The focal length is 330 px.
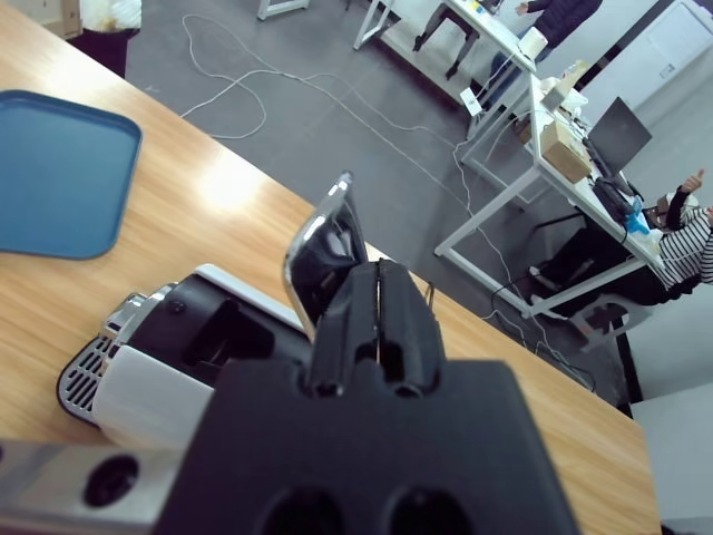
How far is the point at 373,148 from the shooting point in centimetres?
217.0

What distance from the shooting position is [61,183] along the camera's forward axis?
0.368 meters

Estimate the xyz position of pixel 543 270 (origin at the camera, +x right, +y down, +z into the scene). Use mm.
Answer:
(1210, -86, 2255)

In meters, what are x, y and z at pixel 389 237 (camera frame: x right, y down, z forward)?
(0.130, -0.246, 1.807)

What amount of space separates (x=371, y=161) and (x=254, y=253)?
1.795 metres

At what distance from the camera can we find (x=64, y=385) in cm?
27.8

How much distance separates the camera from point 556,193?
10.574 ft

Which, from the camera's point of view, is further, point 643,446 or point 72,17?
point 72,17

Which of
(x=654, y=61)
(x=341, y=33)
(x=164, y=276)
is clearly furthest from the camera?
(x=654, y=61)

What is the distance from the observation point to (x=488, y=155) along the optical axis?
9.528 ft

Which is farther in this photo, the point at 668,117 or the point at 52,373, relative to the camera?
the point at 668,117

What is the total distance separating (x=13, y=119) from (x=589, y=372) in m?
2.697

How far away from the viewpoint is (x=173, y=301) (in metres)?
0.173

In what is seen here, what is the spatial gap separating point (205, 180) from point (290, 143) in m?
1.457

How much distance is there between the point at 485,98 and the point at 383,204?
2.054 metres

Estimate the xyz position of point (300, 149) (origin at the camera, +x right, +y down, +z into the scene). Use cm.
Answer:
(-35.6, -72.5, 180.2)

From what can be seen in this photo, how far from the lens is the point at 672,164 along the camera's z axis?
9.950ft

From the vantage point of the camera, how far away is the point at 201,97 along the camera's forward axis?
1633mm

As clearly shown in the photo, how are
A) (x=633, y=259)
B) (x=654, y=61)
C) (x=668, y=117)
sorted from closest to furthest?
(x=633, y=259)
(x=654, y=61)
(x=668, y=117)

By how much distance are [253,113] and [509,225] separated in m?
1.974

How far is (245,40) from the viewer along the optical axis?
2.061 metres

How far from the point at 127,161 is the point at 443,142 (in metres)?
2.699
